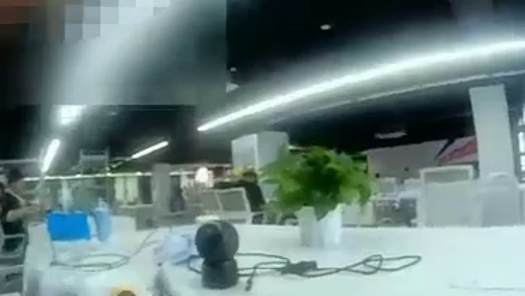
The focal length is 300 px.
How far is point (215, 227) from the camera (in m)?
0.60
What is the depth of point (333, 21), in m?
2.79
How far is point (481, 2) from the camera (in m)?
2.10
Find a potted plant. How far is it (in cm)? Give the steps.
Pixel: (316, 180)
Edge pixels: (291, 213), (355, 160)
Apparent size = √((355 - 291)² + (213 - 160)²) = 83 px
Physical size ≈ 25.6 cm
Depth = focal length × physical size / apparent size = 300 × 25.6 / 83 = 92.5 cm
